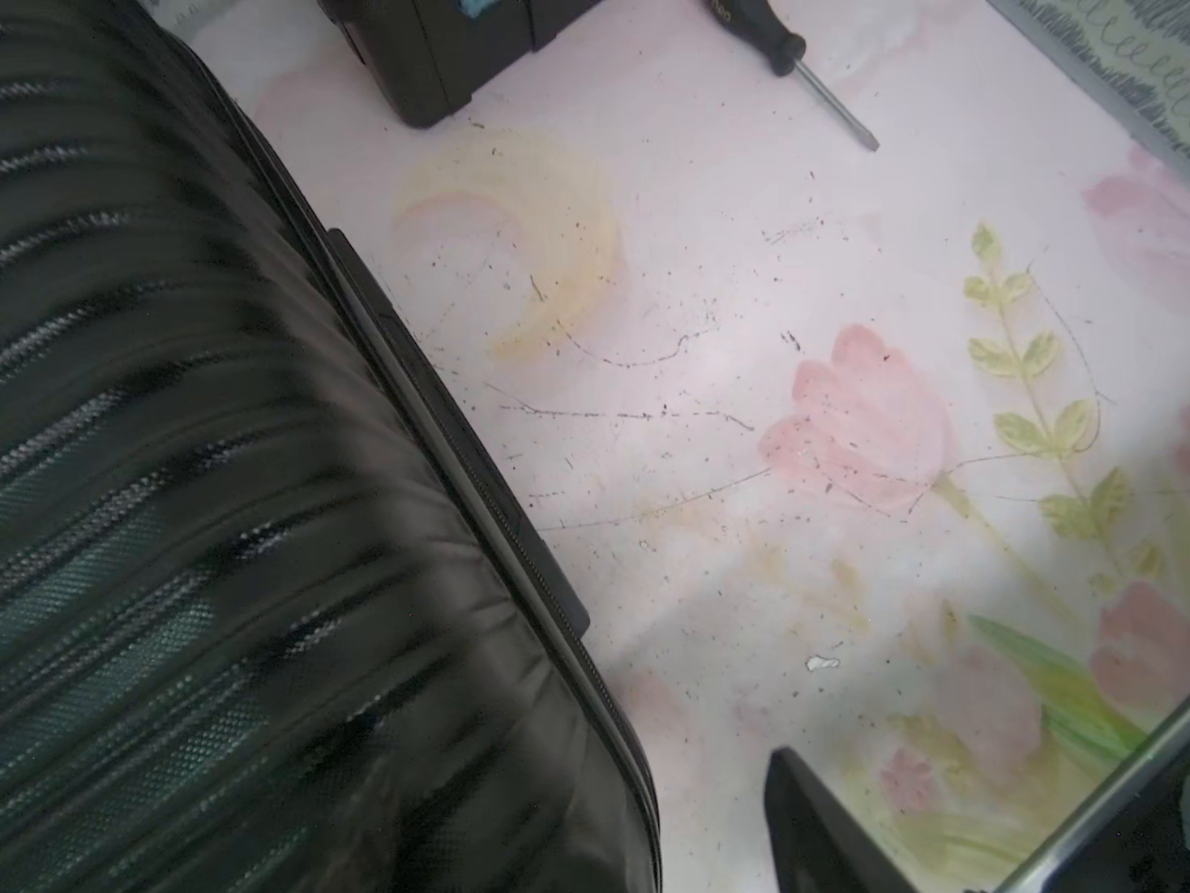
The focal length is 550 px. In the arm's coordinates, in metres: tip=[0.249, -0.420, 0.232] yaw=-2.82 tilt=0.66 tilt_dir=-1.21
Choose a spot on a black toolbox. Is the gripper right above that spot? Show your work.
Black toolbox: pixel (436, 49)
Spot straight below the gripper: (602, 647)
Offset right in the image ≈ -0.091 m
Offset up in the image ≈ 0.313 m
Image right, in the arm's axes = (cos(yaw), sin(yaw)) = (cos(-2.82), sin(-2.82)) = (-0.949, -0.316)
Image up, in the arm's axes = (-sin(yaw), cos(yaw)) = (0.316, -0.949)
Move = offset right × image right + offset up × image up = -0.091 × (-0.949, -0.316) + 0.313 × (0.316, -0.949) = (0.185, -0.268) m
New position = tip + move = (0.249, -0.420) + (0.185, -0.268) = (0.434, -0.688) m
Distance to move = √(0.185² + (-0.268)²) = 0.326 m
Lined up (within 0.02 m)? 0.326 ≥ 0.02, so no
